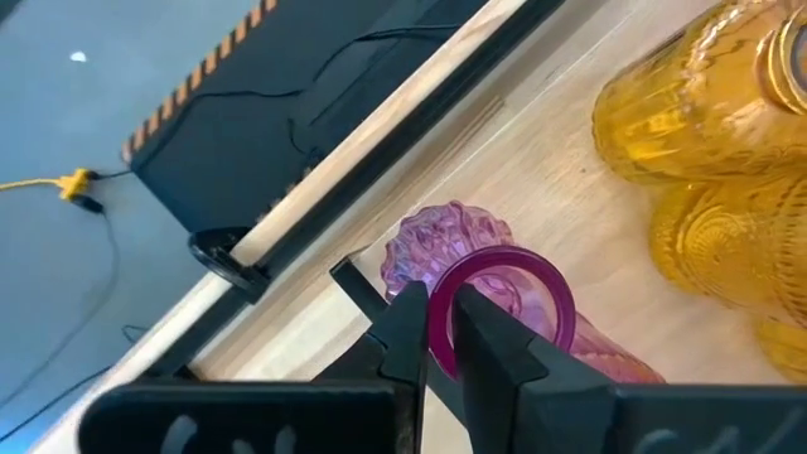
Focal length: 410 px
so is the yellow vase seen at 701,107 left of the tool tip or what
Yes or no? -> No.
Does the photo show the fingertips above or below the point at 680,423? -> Above.
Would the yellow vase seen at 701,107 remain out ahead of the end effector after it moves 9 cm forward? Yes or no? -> No.
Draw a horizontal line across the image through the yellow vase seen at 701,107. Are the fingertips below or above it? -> Below.
